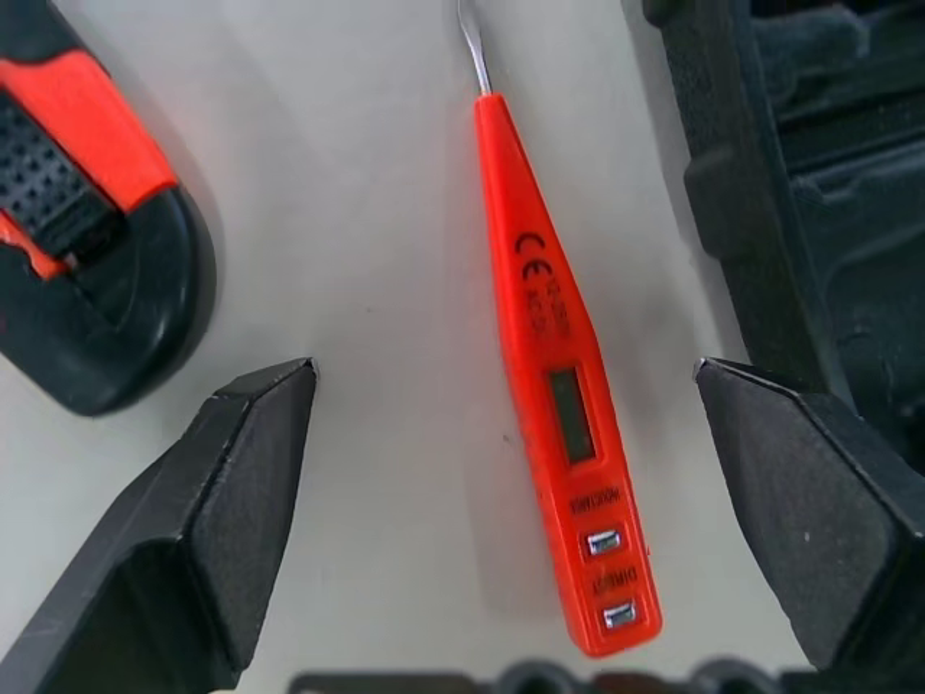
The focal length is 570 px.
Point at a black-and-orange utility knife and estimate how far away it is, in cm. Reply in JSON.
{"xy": [107, 263], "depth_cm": 8.8}
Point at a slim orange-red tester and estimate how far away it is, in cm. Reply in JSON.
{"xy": [554, 362], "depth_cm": 10.0}
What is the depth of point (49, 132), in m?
0.084
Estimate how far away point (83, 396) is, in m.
0.088
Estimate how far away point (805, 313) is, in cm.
8.9
